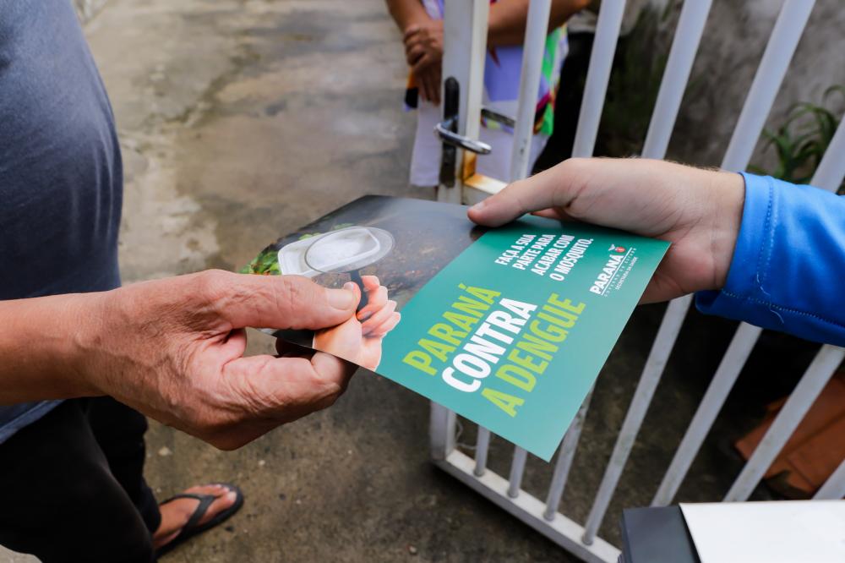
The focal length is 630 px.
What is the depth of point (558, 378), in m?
0.40
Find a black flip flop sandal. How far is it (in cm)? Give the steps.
Position in the image: (198, 516)
Endpoints: (155, 550), (239, 489)
Apparent size = sqrt((239 - 155)**2 + (550 - 489)**2) = 104 px
Physical size ~ 16.0 cm
Distance from the camera = focal length * physical size / apparent size = 630 * 16.0 / 104 = 96.9 cm
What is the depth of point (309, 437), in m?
1.13
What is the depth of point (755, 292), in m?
0.54
